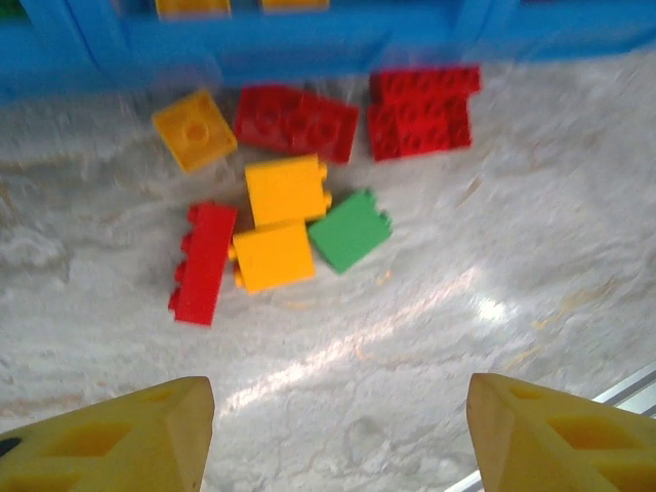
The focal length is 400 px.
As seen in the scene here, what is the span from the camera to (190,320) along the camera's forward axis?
8.23 inches

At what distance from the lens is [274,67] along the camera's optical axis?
7.28 inches

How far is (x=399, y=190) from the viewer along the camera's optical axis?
0.258 metres

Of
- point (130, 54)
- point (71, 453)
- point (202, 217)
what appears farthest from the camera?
point (202, 217)

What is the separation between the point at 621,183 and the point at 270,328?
0.276m

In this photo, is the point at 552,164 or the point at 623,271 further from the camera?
the point at 623,271

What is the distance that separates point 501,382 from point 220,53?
0.496 feet

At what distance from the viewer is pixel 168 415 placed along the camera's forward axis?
72 mm

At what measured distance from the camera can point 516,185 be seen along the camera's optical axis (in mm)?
276

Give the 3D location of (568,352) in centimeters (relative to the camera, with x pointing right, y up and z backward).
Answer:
(18.0, -8.1, -30.5)

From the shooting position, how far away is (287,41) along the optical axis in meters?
0.156

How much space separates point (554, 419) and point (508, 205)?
0.762 feet

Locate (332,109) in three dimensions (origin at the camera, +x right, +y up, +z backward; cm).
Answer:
(0.0, 7.6, -22.2)

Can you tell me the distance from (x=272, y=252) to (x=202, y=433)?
132 millimetres

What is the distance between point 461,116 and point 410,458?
0.772 feet

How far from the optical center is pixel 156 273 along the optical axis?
0.759 ft

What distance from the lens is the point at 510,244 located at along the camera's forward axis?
0.282 m

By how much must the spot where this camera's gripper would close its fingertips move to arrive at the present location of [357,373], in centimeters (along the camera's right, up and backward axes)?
(1.5, -5.0, -17.5)

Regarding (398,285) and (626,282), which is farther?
(626,282)

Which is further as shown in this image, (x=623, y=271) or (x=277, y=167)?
(x=623, y=271)

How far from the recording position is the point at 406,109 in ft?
0.755

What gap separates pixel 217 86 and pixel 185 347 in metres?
0.153

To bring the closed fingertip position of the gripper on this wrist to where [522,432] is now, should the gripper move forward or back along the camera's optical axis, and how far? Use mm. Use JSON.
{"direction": "back", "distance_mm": 26}

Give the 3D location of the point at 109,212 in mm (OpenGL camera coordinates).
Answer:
(-124, 19, -221)

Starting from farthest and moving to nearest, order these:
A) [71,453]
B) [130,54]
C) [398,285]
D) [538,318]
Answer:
[538,318] → [398,285] → [130,54] → [71,453]

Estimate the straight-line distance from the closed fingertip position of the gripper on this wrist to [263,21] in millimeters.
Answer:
136

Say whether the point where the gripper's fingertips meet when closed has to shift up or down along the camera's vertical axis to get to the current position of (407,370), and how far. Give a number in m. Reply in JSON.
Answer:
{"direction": "down", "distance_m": 0.050}
